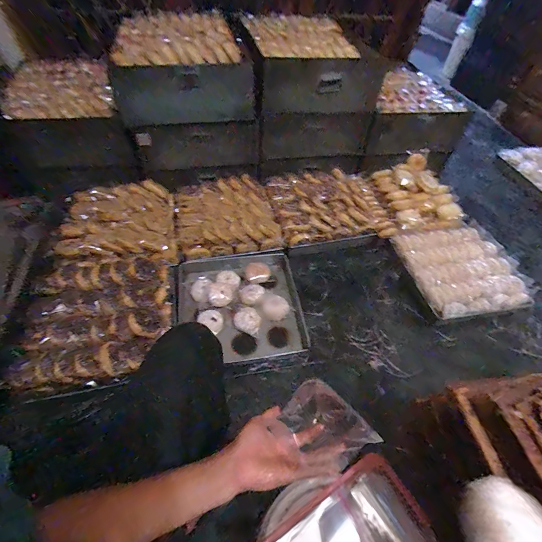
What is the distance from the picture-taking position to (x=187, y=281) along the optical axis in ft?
3.86

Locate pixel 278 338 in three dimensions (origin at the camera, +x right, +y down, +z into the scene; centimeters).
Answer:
(2.6, 23.0, 103.4)

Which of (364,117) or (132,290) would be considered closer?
(132,290)

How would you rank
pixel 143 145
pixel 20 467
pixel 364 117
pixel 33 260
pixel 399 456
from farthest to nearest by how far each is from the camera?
pixel 364 117 > pixel 143 145 > pixel 33 260 > pixel 20 467 > pixel 399 456

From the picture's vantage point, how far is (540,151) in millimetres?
1813

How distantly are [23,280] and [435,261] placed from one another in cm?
144.8

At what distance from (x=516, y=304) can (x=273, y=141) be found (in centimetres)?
119.0

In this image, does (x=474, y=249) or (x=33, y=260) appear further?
(x=474, y=249)

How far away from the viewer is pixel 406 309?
1145mm

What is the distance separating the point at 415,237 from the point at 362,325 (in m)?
0.46

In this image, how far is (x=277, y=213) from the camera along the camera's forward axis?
1.28 m

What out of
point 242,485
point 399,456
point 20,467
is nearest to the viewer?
point 242,485

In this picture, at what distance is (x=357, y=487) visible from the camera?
0.56 meters

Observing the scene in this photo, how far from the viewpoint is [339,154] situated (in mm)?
1507

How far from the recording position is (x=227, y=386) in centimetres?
92.9

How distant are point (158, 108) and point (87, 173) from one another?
42.8cm

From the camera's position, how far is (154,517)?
325mm

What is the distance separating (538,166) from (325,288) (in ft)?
5.12

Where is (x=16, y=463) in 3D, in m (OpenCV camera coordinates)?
(-0.634, 0.478, 0.754)

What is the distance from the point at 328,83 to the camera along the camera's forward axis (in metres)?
1.24

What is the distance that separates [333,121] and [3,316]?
1.43 meters

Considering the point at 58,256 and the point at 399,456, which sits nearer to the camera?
the point at 399,456

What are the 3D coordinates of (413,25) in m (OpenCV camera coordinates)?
(0.797, -1.377, 1.696)
